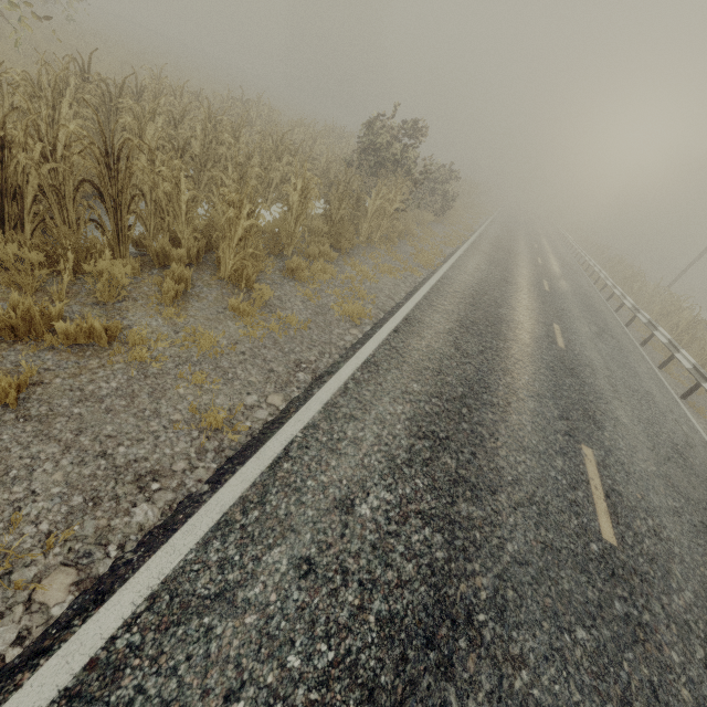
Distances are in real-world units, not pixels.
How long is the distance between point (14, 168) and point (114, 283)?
6.12ft

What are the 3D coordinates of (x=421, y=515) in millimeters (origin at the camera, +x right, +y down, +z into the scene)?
(647, 1541, 3365)

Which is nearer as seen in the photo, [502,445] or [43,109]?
[502,445]

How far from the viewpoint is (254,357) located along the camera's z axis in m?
4.61

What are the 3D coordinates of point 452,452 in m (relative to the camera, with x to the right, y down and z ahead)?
(1.18, 1.18, 4.23)

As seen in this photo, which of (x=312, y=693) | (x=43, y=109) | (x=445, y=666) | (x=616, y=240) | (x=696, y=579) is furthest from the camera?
(x=616, y=240)

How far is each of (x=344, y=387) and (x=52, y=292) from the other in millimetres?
3516

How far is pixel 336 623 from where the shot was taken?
242 centimetres

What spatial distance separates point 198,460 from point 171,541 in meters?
0.80

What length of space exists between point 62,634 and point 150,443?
4.68 ft

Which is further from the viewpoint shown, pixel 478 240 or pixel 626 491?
pixel 478 240

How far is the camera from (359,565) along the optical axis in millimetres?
2793

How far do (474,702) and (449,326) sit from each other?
588cm

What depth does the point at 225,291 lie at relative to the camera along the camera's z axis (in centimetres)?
559

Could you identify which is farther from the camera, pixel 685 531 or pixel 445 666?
pixel 685 531

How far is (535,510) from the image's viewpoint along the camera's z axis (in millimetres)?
3945

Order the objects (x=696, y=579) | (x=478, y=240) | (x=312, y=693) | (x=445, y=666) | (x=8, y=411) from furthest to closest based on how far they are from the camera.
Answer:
1. (x=478, y=240)
2. (x=696, y=579)
3. (x=8, y=411)
4. (x=445, y=666)
5. (x=312, y=693)

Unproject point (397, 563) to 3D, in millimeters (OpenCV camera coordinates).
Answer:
(358, 1729, 2904)

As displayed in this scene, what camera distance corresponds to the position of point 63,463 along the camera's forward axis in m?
2.77

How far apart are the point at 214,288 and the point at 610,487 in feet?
21.0

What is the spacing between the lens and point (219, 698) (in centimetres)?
195

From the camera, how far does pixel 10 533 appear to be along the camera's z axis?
2301mm

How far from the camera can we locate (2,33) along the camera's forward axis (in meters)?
12.4
